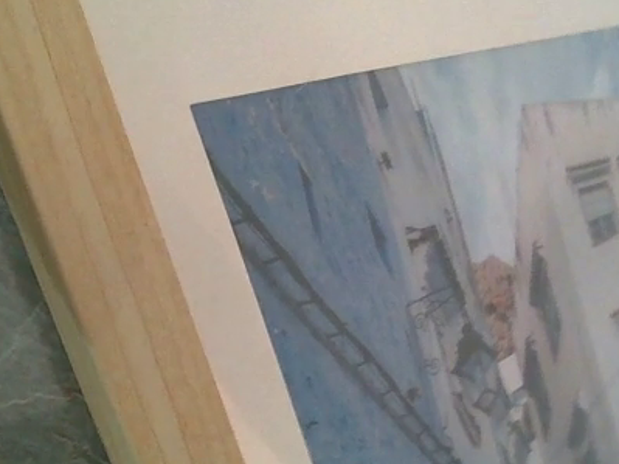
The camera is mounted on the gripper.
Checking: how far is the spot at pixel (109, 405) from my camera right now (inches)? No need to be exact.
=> Around 4 inches.
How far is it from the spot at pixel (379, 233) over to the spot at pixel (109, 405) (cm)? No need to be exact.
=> Just about 9 centimeters.
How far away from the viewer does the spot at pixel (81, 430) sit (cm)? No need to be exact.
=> Depth: 12 centimeters.
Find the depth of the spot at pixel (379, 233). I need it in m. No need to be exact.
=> Approximately 0.18 meters.
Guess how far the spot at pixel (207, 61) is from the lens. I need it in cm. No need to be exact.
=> It's 15 centimeters away.
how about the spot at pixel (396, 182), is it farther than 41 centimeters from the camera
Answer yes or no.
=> No
